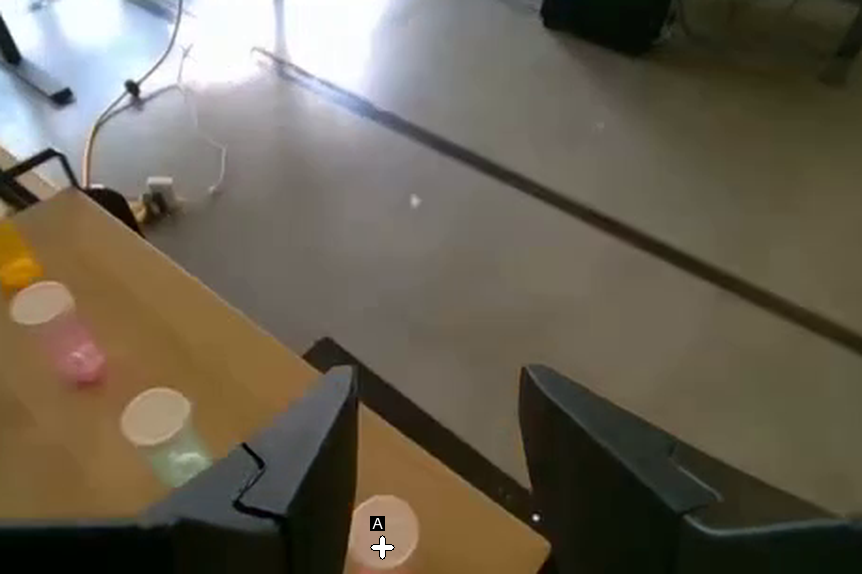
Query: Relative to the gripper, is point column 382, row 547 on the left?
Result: yes
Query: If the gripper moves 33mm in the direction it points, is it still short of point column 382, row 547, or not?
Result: yes
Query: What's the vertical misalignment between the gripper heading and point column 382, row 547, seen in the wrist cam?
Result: 111mm down
